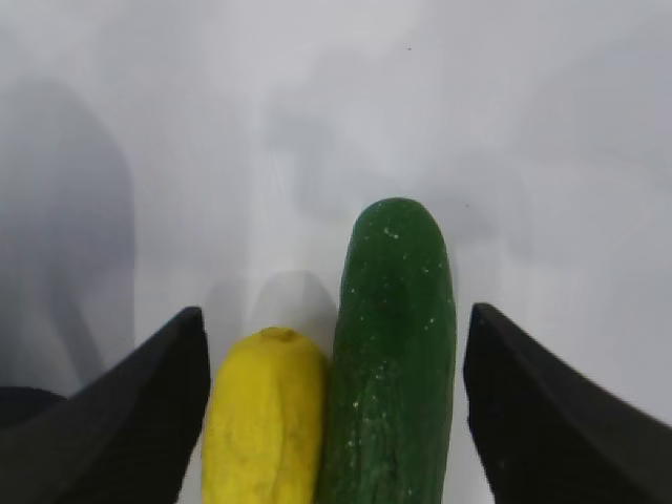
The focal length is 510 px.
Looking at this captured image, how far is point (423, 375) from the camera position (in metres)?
0.159

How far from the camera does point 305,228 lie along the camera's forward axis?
0.224 metres

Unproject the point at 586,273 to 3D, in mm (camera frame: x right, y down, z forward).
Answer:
(88, 14, 184)

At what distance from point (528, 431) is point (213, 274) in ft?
0.575

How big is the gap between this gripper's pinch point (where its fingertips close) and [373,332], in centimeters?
4.6

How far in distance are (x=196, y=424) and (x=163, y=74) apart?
0.207 meters

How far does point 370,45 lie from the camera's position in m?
0.229

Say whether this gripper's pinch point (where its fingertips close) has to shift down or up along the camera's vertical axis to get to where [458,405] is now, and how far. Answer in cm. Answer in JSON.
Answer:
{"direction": "down", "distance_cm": 3.8}

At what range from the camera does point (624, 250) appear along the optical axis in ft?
0.596

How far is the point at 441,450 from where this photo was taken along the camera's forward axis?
161 millimetres

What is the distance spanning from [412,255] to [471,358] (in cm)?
5.8

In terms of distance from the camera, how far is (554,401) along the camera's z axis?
0.079 m

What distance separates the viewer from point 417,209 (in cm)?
18.0

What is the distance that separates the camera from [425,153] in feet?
0.696

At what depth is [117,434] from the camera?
7.3cm

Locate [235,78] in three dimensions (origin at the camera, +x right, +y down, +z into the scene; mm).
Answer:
(-50, -75, 251)

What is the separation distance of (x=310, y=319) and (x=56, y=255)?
14.7 centimetres

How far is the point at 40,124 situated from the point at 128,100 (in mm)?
60

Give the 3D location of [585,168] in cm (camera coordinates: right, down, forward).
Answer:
(9.0, -2.4, 19.0)

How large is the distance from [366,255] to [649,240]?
98 millimetres

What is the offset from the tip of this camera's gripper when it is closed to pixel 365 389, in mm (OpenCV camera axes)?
(10, 24, 42)

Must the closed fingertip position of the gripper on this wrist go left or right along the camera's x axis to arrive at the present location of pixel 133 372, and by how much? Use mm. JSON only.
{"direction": "left", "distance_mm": 33}

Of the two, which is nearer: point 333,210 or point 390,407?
point 390,407
